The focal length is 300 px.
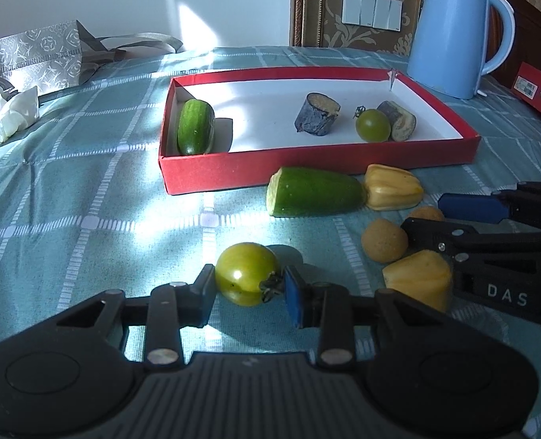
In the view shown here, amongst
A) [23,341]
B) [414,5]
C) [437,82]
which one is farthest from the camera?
[414,5]

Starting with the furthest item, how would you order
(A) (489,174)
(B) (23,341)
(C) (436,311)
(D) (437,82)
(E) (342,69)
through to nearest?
(D) (437,82) → (E) (342,69) → (A) (489,174) → (C) (436,311) → (B) (23,341)

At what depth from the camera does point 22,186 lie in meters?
0.214

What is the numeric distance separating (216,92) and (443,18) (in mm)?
426

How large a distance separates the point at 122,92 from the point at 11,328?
35.8 centimetres

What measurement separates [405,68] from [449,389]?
0.626 m

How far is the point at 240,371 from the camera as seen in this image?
5.8cm

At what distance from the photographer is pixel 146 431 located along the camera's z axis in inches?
1.53

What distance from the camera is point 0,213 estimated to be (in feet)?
0.616

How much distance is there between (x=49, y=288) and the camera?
0.146m

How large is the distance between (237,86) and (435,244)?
293 millimetres

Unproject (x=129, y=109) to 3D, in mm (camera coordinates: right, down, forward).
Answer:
(-176, -137, 323)

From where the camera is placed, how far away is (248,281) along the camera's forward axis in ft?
0.445

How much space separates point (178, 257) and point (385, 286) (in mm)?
130

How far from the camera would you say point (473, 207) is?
0.168 metres

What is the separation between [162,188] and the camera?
0.729 ft

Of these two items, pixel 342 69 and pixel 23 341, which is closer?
pixel 23 341

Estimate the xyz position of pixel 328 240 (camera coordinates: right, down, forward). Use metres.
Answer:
(0.039, 0.014, 0.197)

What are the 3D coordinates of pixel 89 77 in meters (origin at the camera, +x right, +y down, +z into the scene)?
(-0.316, -0.248, 0.407)

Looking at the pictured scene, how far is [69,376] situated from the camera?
0.046 m

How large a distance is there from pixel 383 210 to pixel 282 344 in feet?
0.419

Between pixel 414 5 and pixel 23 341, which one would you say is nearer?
pixel 23 341
